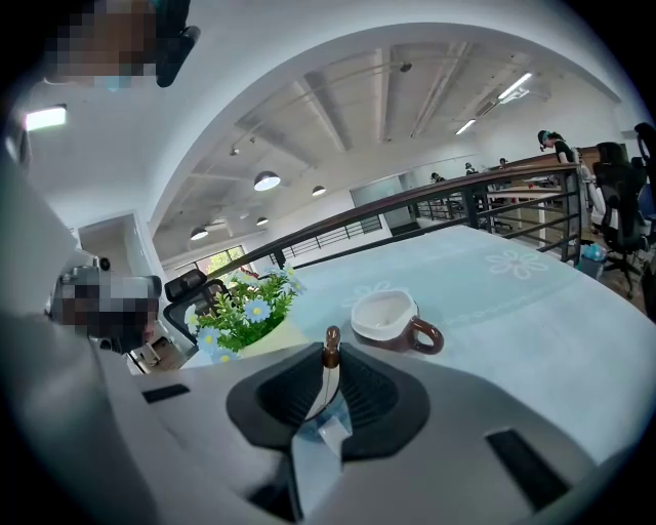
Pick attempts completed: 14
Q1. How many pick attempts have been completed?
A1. 14 pick attempts have been completed.

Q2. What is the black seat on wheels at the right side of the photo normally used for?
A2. Sitting at a desk

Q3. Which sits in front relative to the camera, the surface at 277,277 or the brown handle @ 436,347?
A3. brown handle @ 436,347

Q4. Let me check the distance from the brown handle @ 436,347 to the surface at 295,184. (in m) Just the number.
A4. 6.96

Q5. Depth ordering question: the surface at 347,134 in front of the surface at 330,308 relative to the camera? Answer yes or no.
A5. no

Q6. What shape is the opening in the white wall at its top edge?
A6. The top of the opening is a curved arch.

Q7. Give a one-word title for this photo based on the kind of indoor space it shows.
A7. Office

